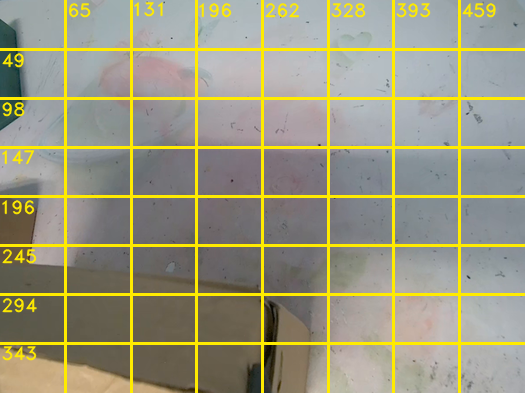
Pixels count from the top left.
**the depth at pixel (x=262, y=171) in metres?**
0.314

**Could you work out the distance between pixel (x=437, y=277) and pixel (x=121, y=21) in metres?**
0.511

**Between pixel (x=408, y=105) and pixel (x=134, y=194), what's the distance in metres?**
0.305

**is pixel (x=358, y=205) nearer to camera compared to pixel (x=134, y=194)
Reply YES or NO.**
YES.

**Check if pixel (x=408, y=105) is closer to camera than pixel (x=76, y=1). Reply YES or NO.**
YES.

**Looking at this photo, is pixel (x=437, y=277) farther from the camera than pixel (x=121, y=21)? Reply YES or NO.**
NO.

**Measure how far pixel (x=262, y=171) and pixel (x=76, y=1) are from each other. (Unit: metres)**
0.461

